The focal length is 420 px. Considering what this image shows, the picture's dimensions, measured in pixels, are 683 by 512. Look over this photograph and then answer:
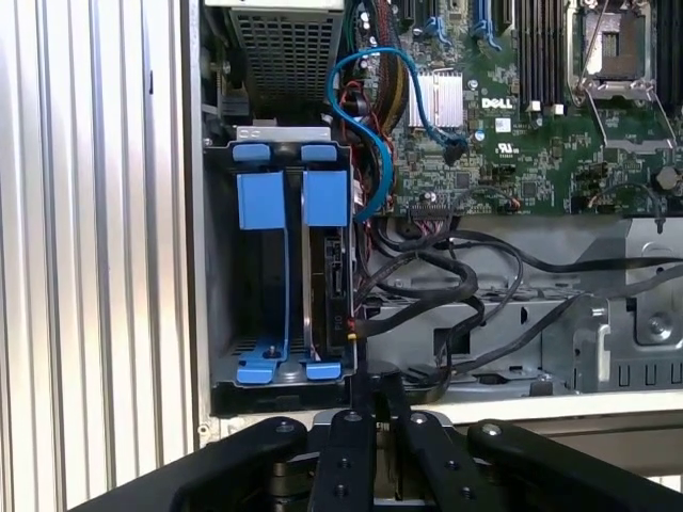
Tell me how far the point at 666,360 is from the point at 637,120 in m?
0.210

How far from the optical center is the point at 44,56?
1.071ft

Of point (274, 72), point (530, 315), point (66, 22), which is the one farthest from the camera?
point (66, 22)

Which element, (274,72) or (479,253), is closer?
(274,72)

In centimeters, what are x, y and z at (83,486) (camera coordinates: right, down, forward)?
(-20.4, 17.9, 33.2)

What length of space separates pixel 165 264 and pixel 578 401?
0.297 metres

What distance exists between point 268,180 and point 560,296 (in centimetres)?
22.7

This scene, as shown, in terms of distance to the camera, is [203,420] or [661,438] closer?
[203,420]

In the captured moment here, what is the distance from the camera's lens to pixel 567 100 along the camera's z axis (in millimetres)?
354

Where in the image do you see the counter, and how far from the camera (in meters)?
(97, 267), 0.333 meters

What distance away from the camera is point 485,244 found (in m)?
0.366

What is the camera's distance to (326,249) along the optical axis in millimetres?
207

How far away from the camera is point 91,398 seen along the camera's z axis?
0.333 meters

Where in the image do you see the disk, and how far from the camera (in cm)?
(332, 273), 20.8 cm

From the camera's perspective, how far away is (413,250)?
33.8 centimetres

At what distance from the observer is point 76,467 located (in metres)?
0.332

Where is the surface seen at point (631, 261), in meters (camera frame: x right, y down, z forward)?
(0.191, 0.000, 0.275)

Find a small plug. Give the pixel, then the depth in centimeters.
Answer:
(356, 326), 20.3 centimeters

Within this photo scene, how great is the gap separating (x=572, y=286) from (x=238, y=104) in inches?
11.26

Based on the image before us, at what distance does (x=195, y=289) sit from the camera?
187mm
